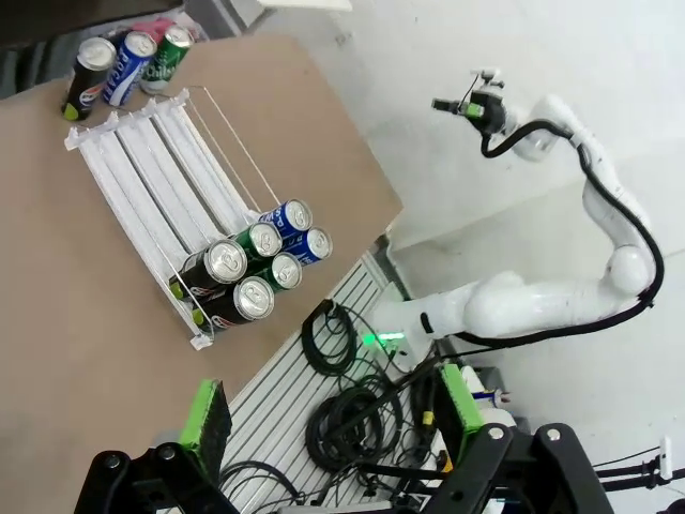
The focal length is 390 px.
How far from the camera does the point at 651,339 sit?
1.697m

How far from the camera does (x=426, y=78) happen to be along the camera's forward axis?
5.911ft

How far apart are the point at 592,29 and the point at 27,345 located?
2.105 metres

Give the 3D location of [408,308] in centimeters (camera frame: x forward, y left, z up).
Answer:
(100.5, -17.8, -12.6)

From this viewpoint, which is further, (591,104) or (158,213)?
(591,104)

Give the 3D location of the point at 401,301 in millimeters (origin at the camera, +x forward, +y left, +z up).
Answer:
(1171, -188, -123)

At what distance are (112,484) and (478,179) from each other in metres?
2.056

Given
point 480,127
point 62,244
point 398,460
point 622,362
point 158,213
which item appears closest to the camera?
point 62,244

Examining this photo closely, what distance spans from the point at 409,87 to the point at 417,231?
82.7cm

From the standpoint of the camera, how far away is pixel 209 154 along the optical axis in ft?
2.100

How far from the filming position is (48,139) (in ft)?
1.430

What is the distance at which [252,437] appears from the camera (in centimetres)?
71.4

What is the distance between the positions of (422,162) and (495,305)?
1.395 meters

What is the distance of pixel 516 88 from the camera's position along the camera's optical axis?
159.8 cm

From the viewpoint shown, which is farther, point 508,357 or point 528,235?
point 508,357

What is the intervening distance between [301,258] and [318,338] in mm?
366

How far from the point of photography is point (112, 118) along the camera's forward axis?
1.620ft

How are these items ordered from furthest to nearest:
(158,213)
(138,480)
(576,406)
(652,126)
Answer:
(576,406) > (652,126) > (158,213) > (138,480)

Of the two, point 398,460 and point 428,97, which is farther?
point 428,97

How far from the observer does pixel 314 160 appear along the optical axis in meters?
0.848

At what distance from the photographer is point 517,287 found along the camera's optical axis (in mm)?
810

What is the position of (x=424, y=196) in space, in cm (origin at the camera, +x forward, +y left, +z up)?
(211.7, -46.9, 36.0)

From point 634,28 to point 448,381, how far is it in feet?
6.370
